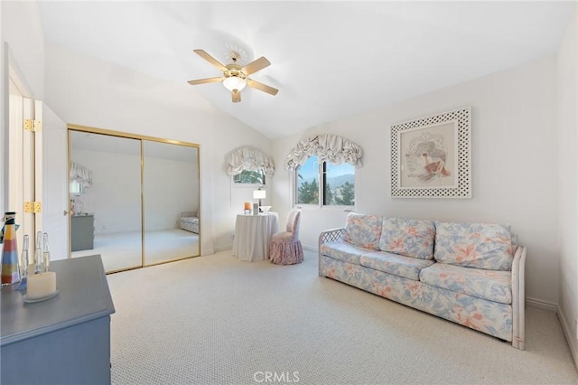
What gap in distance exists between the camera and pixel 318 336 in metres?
2.01

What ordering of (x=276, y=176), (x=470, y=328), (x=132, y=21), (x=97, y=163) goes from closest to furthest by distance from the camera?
(x=470, y=328)
(x=132, y=21)
(x=97, y=163)
(x=276, y=176)

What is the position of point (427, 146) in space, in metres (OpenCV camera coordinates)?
(1.83, -0.60, 3.19)

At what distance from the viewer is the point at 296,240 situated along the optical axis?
4141 millimetres

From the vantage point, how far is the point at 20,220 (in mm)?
2139

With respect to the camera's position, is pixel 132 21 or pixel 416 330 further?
pixel 132 21

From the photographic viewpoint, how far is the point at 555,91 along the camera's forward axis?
2369mm

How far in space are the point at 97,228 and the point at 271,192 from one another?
10.6 feet

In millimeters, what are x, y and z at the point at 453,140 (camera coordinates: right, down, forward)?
(2031, -640, 2973)

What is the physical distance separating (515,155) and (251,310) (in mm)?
3233

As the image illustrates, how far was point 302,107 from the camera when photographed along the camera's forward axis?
4.17 m

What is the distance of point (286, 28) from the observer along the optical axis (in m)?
2.66

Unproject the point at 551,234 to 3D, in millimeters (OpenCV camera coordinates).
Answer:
(2629, 421, 2418)

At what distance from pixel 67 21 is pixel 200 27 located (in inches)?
63.9

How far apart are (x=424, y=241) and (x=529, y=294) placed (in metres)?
1.13

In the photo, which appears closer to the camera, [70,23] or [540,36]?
[540,36]

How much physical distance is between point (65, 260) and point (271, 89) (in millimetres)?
2600

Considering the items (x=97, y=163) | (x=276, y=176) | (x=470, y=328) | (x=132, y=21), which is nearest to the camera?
(x=470, y=328)

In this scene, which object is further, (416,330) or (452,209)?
(452,209)

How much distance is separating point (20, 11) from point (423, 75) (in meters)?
4.04

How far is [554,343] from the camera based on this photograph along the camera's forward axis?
6.18 ft

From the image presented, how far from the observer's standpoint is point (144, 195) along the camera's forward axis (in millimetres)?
3953

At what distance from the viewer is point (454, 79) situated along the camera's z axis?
114 inches
